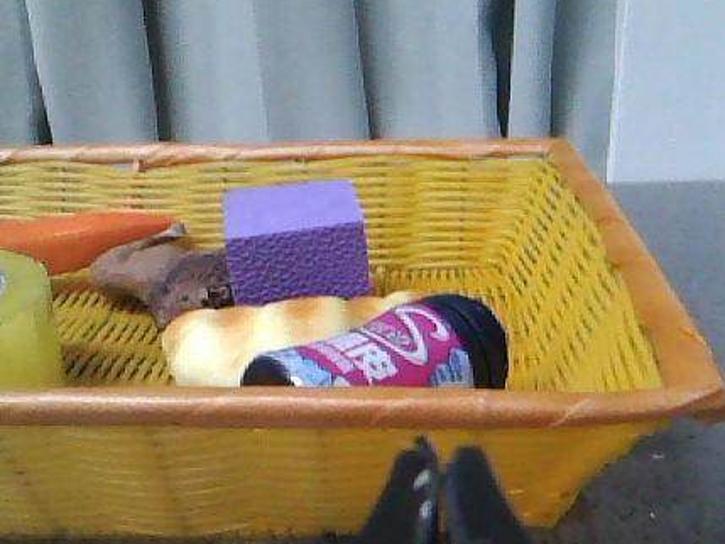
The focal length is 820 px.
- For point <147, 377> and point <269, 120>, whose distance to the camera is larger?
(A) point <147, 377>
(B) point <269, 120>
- B
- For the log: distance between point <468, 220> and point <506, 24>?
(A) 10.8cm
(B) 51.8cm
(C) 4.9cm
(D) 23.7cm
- D
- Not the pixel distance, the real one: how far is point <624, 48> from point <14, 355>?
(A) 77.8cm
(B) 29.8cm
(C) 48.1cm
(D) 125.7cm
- C
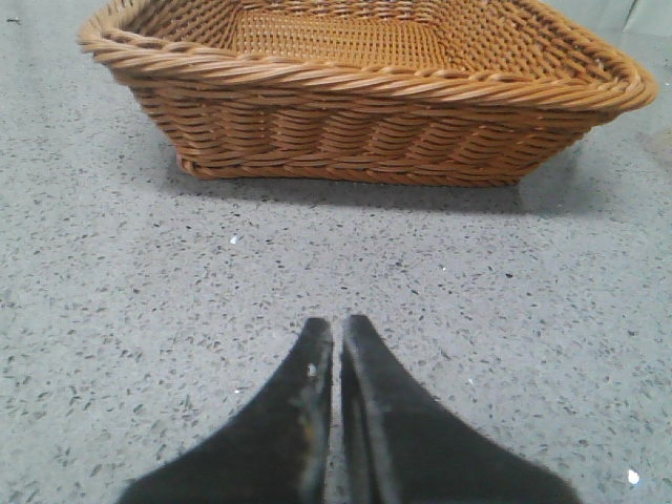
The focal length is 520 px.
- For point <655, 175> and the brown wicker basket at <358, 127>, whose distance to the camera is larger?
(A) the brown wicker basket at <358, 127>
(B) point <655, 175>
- B
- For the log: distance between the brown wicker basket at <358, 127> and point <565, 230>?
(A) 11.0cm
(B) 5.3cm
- A
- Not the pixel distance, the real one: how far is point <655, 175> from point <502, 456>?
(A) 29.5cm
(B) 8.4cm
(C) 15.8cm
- A
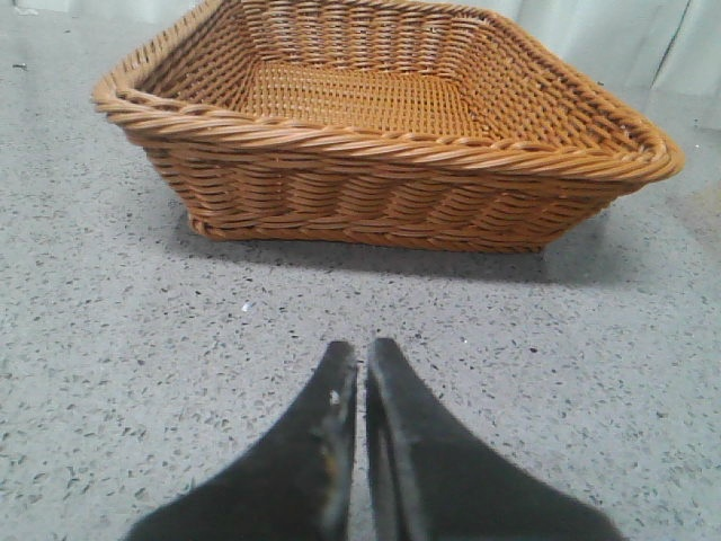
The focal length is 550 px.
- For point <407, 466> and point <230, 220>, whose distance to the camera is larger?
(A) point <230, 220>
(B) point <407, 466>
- A
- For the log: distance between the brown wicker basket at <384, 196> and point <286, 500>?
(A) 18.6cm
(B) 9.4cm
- A
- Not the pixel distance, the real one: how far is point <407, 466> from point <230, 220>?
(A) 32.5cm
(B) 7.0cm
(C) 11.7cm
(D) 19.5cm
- D
